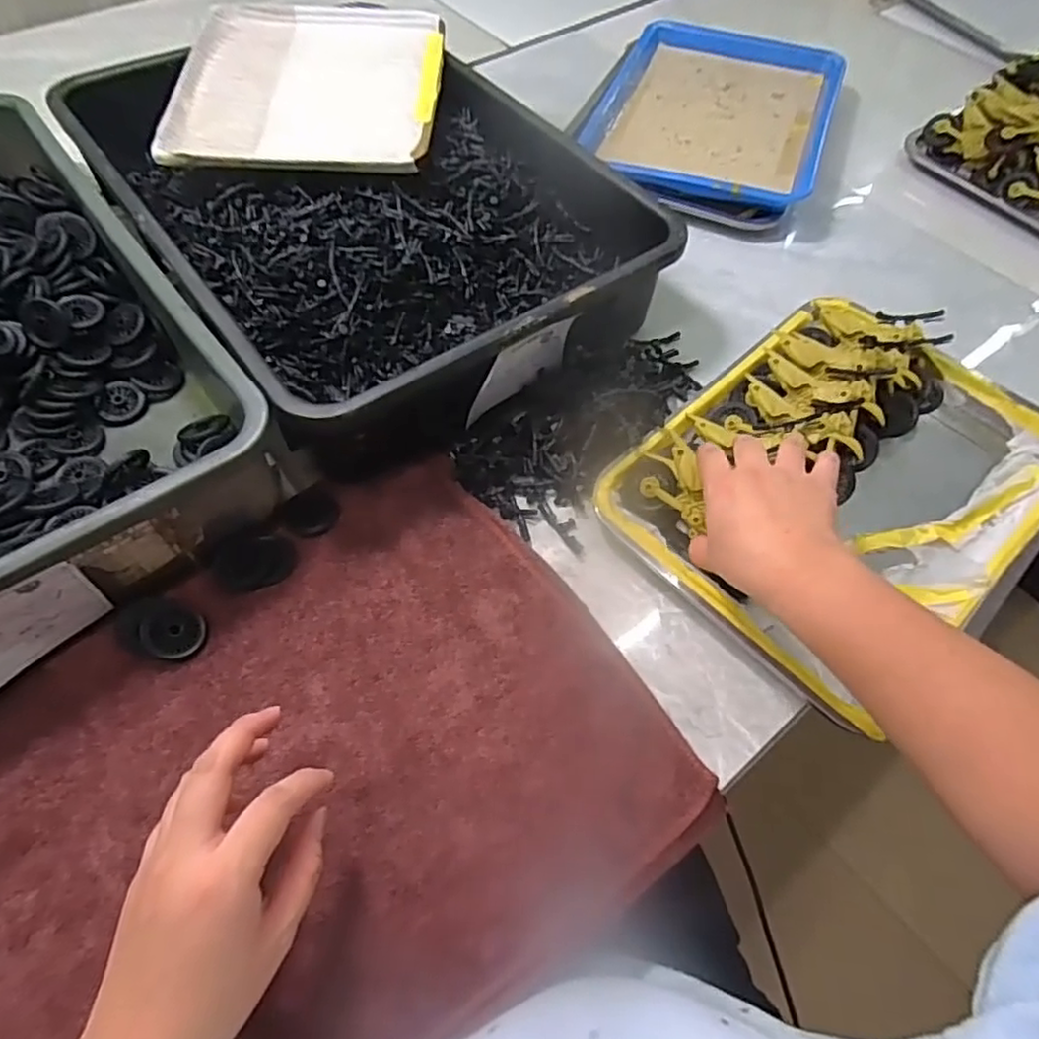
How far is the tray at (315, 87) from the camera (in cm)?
64.2
